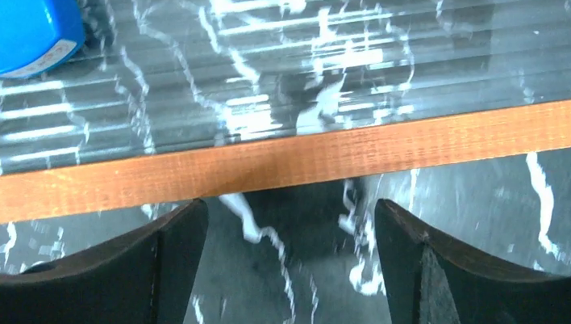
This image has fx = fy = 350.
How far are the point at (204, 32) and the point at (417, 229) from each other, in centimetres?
12.2 centimetres
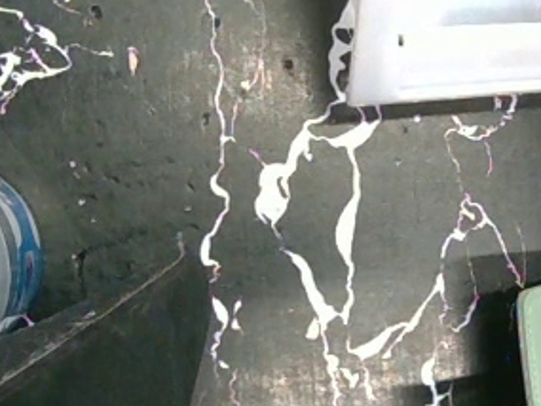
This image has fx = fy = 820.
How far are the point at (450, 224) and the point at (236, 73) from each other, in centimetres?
9.3 centimetres
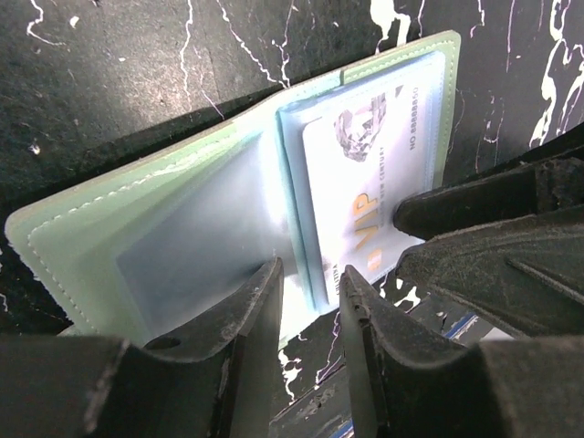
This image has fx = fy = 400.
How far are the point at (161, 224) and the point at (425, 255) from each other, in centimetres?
8.3 centimetres
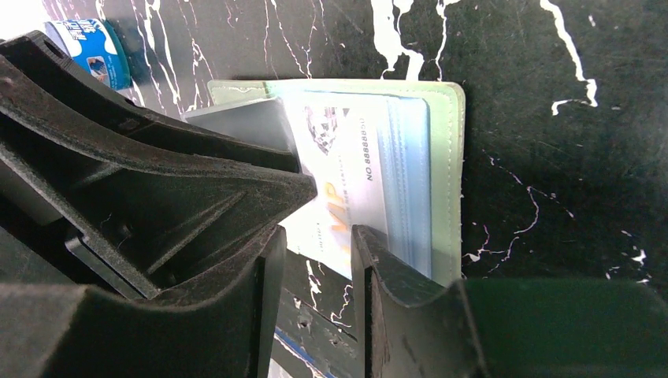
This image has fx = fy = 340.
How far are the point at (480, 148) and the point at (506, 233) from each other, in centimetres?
3.1 centimetres
